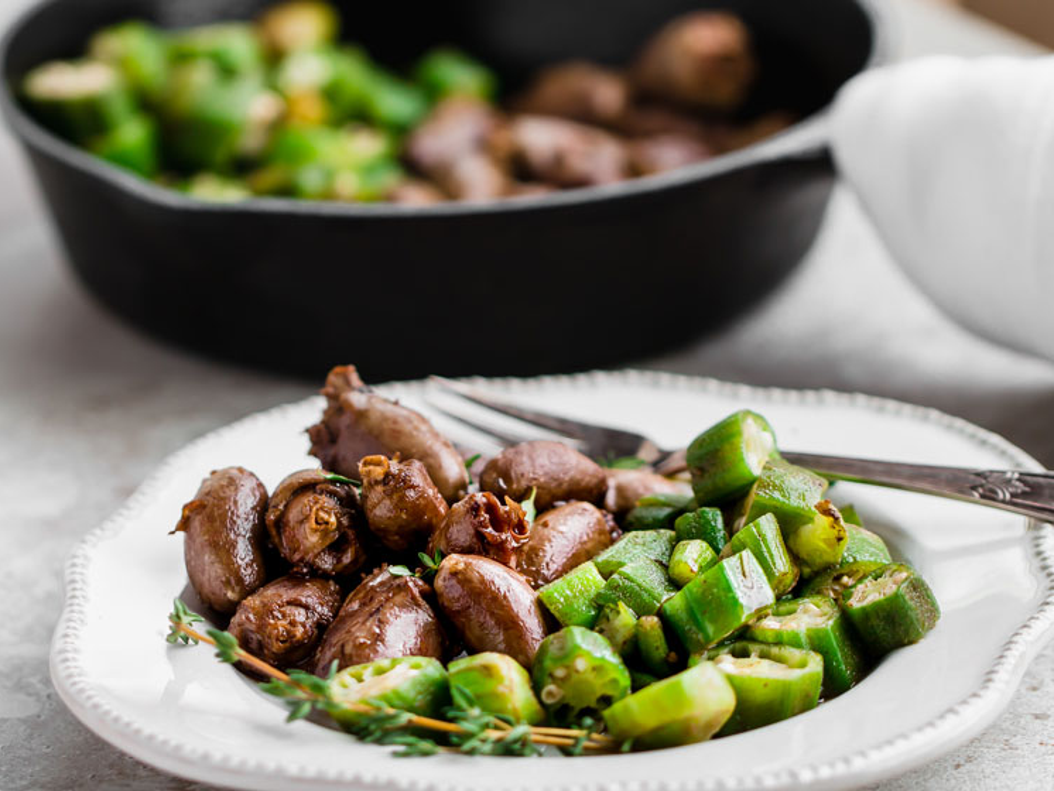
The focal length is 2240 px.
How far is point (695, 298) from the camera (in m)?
0.663
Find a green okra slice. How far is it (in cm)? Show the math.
Position in the image: (674, 709)
Edge pixels: (608, 730), (735, 692)
Size in pixels = sqrt((735 - 608)^2 + (730 - 692)^2) = 133 px
Actual size: about 2.6 cm
Distance = focal length * actual size / size in pixels = 2240 * 2.6 / 133 = 43.8 cm
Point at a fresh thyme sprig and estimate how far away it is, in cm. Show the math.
Position in the image: (387, 718)
Edge pixels: (167, 637), (612, 752)
Size in pixels = sqrt((612 - 167)^2 + (752 - 637)^2) = 460 px
Actual size: about 9.2 cm
Distance = focal length * actual size / size in pixels = 2240 * 9.2 / 460 = 44.8 cm
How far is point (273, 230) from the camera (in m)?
0.621
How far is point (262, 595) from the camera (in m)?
0.483
